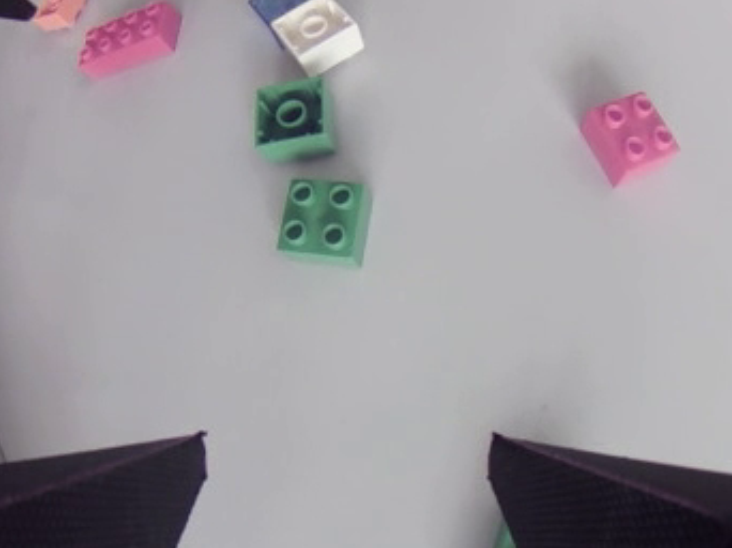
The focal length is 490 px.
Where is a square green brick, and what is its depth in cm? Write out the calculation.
Pixel: (322, 236)
Edges: (285, 212), (367, 227)
Span in the image = sqrt((367 - 285)**2 + (227 - 212)**2) = 83 px
Real span ~ 3.3 cm
Distance from the camera = focal length * real span / span in the image = 490 * 3.3 / 83 = 19.5 cm
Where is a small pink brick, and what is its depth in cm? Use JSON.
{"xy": [626, 133], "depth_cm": 16.5}
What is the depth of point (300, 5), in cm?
20.3
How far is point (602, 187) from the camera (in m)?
0.184
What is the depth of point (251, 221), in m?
0.215
